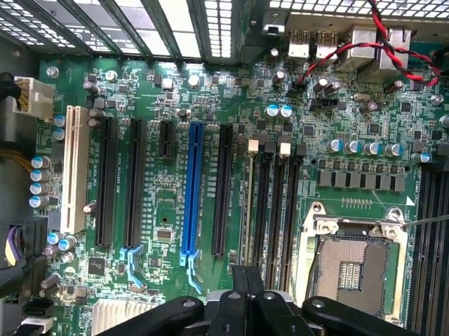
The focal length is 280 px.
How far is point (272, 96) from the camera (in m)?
0.196
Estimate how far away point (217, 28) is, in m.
0.143
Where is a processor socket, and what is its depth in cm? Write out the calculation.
Position in the image: (351, 262)
Opposite edges: (298, 253), (404, 265)
Size in pixels = √((404 − 298)² + (265 − 253)²) = 107 px
Physical size ≈ 7.8 cm
Distance from the camera = focal length × physical size ÷ size in pixels = 280 × 7.8 ÷ 107 = 20.4 cm
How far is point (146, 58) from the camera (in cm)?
19.4
